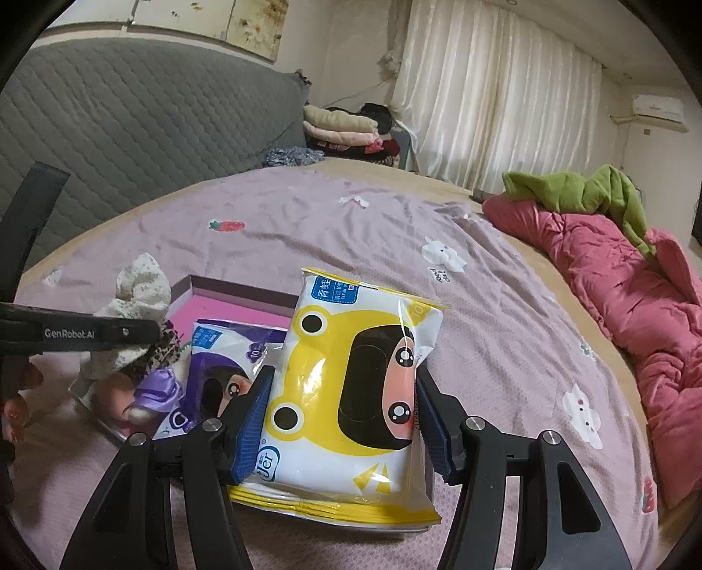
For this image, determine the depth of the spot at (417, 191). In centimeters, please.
103.0 centimeters
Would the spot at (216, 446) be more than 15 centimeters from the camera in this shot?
no
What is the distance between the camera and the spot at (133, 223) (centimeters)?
45.2 centimeters
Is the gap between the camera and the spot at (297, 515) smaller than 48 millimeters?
no
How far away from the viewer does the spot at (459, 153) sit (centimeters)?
224.3 centimeters
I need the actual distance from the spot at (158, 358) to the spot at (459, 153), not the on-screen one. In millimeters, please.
2859 millimeters
